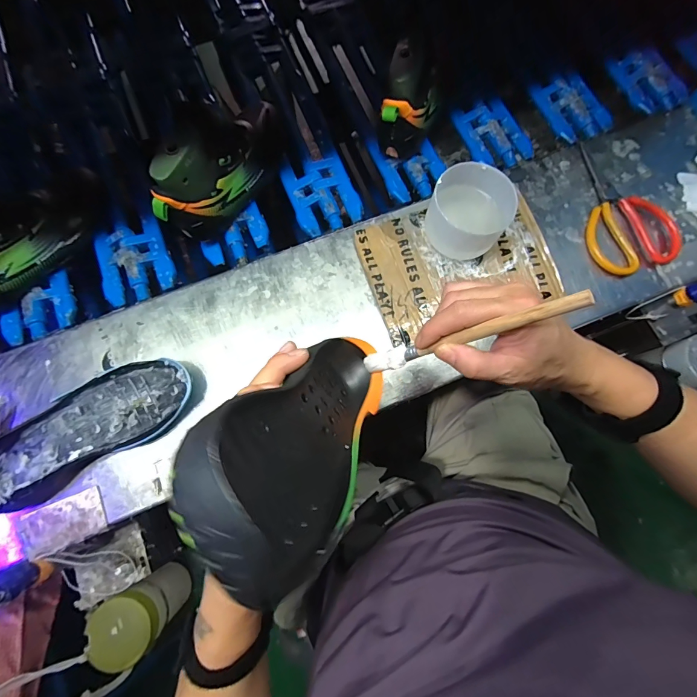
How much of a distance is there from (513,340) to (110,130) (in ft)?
2.20

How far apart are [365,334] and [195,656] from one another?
1.095 ft

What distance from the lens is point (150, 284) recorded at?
0.52m

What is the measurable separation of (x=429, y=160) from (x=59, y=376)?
1.907 feet

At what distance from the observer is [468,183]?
1.496 ft

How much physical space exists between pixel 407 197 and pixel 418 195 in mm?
22

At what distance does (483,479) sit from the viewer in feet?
1.66

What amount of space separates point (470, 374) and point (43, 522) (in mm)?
480

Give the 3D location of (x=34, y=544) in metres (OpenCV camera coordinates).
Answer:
(-0.342, 0.213, 0.405)

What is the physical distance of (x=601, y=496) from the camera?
1.21 m

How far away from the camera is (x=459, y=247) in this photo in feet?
1.46

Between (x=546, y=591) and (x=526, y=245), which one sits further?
(x=526, y=245)

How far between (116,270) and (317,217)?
11.51 inches

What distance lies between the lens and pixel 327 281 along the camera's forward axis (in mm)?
476

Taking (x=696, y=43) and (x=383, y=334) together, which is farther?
(x=696, y=43)

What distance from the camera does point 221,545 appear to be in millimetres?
124

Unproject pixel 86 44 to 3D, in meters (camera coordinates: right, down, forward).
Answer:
(-0.430, -0.497, 0.610)

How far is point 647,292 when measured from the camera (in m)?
0.49

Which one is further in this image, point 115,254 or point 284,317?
point 115,254

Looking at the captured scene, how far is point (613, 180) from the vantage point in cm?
52.0

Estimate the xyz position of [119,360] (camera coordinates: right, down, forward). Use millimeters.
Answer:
(-280, 15, 456)

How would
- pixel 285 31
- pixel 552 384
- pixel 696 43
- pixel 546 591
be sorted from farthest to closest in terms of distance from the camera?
pixel 696 43 > pixel 285 31 > pixel 552 384 > pixel 546 591

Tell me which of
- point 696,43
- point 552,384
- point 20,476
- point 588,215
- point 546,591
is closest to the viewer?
point 546,591
